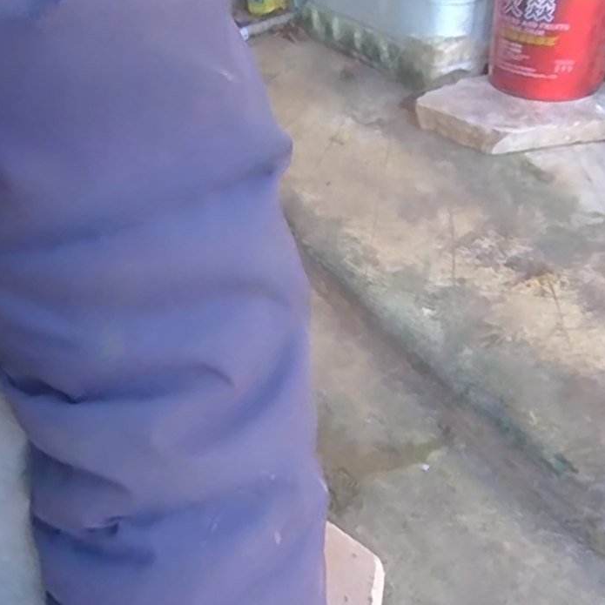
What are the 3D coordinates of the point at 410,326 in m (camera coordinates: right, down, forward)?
(0.156, 0.031, 0.822)

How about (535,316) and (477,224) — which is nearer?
(535,316)

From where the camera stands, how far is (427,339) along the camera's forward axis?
80.0 cm

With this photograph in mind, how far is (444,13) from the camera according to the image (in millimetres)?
1235

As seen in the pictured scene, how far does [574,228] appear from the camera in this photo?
927 millimetres

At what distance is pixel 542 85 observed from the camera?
117.2cm

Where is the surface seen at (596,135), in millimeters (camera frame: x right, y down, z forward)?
(591, -337, 1105)

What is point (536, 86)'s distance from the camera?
1.183 metres

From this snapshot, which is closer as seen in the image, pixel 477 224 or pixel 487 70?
pixel 477 224

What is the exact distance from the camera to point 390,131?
3.982 feet

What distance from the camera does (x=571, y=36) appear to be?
1103 mm

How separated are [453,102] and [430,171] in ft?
0.675

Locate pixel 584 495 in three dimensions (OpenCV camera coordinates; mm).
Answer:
(304, 205, 622)

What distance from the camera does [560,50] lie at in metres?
1.131

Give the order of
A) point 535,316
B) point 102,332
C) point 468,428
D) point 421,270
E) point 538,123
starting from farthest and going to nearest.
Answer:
1. point 538,123
2. point 421,270
3. point 535,316
4. point 468,428
5. point 102,332

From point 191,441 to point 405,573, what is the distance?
18.84 inches

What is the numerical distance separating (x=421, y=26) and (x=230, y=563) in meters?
1.333

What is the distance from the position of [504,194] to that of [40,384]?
983 millimetres

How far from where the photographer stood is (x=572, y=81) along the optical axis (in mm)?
1161

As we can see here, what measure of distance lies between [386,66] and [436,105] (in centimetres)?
30.6

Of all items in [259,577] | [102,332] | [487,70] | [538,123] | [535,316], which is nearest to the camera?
[102,332]

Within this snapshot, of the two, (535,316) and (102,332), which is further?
(535,316)

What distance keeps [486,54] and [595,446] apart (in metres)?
0.966
